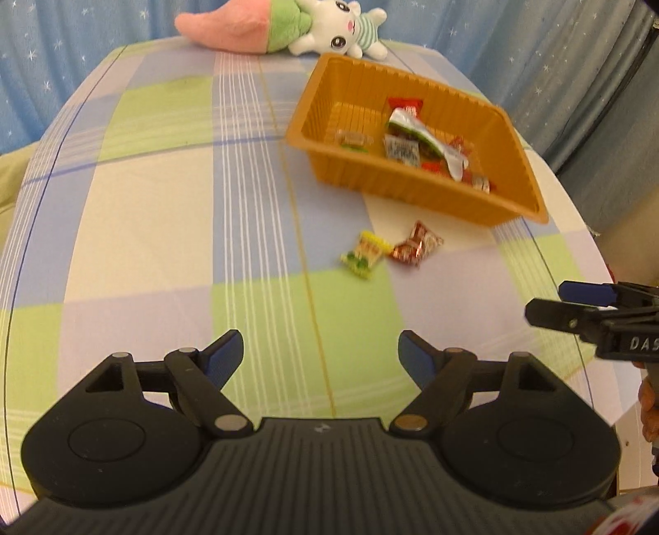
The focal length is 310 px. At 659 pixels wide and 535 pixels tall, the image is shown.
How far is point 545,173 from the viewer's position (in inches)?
16.17

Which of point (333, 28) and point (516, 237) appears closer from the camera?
point (516, 237)

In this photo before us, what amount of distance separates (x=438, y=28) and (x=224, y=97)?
2.115ft

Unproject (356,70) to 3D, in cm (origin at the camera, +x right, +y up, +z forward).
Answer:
(4.5, 25.0, 34.6)

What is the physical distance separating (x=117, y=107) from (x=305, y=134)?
0.316 m

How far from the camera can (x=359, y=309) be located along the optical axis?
9.65 inches

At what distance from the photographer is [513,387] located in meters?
0.067

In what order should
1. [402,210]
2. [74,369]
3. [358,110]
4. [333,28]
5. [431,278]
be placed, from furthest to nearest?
[333,28], [358,110], [402,210], [431,278], [74,369]

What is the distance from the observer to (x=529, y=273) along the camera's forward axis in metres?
0.293

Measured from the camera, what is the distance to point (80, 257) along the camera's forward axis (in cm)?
22.4

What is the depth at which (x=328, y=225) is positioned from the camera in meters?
0.282

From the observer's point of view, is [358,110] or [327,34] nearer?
[358,110]

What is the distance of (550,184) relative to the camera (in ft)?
1.299

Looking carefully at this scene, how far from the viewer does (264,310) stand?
0.764ft

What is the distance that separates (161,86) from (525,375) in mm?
525

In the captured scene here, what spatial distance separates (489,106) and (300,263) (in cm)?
34.6

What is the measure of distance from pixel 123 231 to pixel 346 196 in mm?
222

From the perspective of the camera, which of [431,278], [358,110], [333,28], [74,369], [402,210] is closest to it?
[74,369]

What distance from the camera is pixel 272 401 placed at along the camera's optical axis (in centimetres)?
19.9

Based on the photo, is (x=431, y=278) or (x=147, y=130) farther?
(x=147, y=130)

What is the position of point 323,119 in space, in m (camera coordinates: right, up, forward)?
(0.002, 0.165, 0.330)

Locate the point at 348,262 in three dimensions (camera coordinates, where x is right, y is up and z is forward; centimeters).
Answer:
(2.2, -0.1, 25.6)
